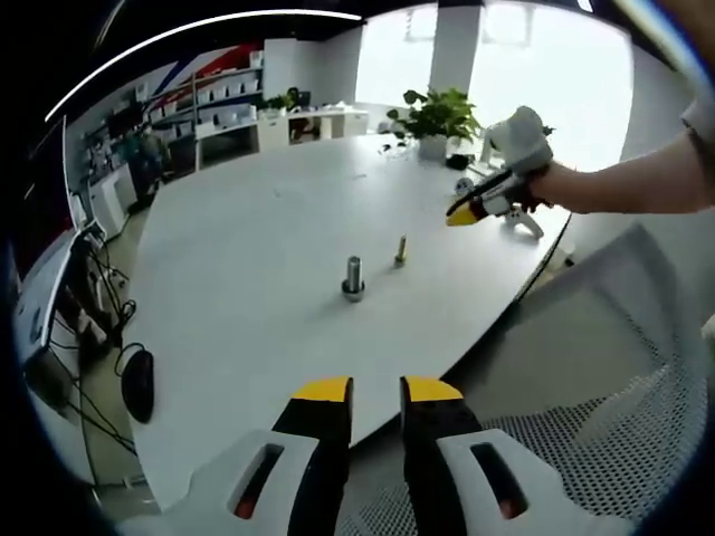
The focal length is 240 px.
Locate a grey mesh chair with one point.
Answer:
(582, 367)

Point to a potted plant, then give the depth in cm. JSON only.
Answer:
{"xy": [437, 112], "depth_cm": 80.4}

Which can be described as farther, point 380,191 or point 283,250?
point 380,191

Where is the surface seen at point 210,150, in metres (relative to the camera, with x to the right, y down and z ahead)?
(-3.286, -2.492, 3.508)

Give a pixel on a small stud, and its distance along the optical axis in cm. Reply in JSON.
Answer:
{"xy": [401, 254], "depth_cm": 40.4}

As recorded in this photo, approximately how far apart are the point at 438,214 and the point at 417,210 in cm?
5.5

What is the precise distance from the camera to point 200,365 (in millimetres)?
240

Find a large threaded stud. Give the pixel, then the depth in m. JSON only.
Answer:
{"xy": [353, 274], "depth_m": 0.319}

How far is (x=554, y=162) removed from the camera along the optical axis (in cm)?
21.3

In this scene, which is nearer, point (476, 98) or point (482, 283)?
point (482, 283)

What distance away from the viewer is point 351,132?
291.2 centimetres

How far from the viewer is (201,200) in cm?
58.1

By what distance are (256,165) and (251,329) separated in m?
0.77

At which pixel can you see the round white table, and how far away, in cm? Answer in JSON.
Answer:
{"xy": [257, 223], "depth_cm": 48.5}

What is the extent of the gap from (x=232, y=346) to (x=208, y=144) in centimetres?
518.9

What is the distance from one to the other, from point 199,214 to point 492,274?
735 mm

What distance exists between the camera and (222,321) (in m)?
0.30

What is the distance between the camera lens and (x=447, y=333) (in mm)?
315

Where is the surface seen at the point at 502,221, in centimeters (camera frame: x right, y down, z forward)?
(36.6, -14.4, 58.8)

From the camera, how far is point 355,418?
8.86 inches

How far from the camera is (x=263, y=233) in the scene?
17.98 inches

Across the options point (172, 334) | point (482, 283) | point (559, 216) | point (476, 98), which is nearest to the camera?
point (172, 334)
